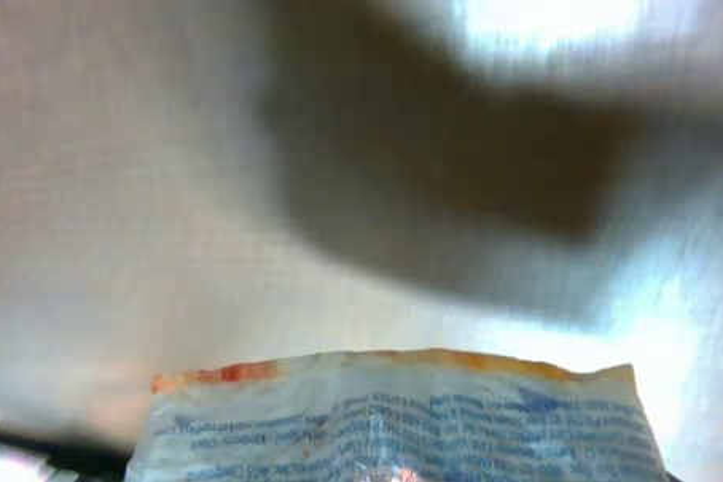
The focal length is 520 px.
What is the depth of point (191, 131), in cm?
8.7
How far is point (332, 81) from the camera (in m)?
0.072
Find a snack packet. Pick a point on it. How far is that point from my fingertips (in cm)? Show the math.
Where the fingertips would meet: at (385, 473), depth: about 9.5 cm
Snack packet: at (429, 460), depth: about 6.3 cm
Forward = object depth - fingertip depth = 6.3 - 9.5 = -3.2 cm
Right of the fingertips: about 0.5 cm
Down from the fingertips: about -1.3 cm
Straight-line distance = sqrt(forward^2 + right^2 + down^2) = sqrt((-3.2)^2 + 0.5^2 + (-1.3)^2) = 3.5 cm
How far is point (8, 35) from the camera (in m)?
0.080
